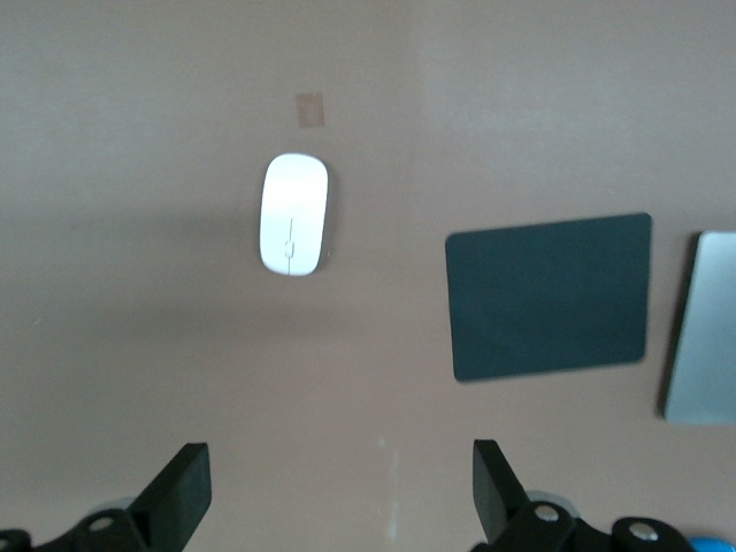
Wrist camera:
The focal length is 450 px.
### Work out how far the surface at (x=446, y=332) is from the camera's viewpoint. In meters, please.
0.464

### How far is the mouse at (x=293, y=215) to the mat at (x=550, y=297) (meters)?
0.270

### The surface at (x=491, y=179) is how far from the camera (meters)?
0.426

### Find the distance between the mouse at (x=293, y=215) and the camera. In meters, please.
0.411

### The mat at (x=550, y=297) is how far from the camera (meters)?
0.456

### Estimate depth: the surface at (x=628, y=209). In meters, please.
0.436

